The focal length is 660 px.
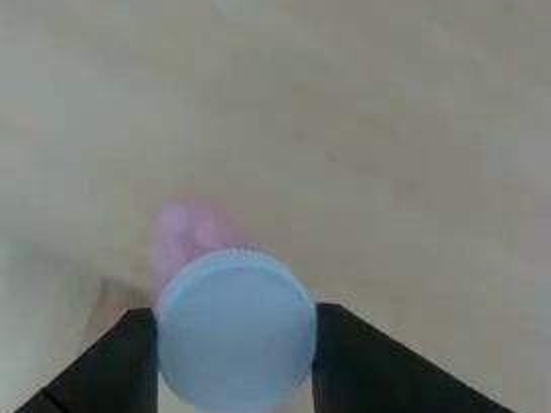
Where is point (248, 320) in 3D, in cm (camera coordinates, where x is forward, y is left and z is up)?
(10.3, 0.5, -1.8)

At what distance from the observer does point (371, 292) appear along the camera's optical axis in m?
0.208

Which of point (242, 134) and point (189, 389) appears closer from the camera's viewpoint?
point (189, 389)

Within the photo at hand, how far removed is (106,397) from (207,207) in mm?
126

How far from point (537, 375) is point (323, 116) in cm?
10.8

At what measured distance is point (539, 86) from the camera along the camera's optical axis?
21.8 cm

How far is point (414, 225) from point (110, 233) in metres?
0.093

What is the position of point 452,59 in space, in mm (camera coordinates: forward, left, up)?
(211, -52, 44)

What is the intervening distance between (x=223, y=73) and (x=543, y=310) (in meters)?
0.125

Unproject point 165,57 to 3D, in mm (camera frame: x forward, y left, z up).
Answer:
(191, 33, 44)

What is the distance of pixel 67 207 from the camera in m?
0.186

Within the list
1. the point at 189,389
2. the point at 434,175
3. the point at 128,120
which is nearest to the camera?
the point at 189,389

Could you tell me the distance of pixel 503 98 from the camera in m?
0.215

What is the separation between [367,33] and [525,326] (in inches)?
4.11

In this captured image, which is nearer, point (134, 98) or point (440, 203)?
point (134, 98)

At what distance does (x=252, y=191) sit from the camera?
0.651 feet

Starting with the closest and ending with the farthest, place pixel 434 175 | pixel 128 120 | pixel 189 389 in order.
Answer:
pixel 189 389, pixel 128 120, pixel 434 175

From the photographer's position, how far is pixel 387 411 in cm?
7.5

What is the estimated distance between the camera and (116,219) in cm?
18.9

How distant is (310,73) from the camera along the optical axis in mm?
201

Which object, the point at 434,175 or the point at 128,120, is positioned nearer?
the point at 128,120

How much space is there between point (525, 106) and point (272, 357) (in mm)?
147

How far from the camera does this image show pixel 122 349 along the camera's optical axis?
0.280ft
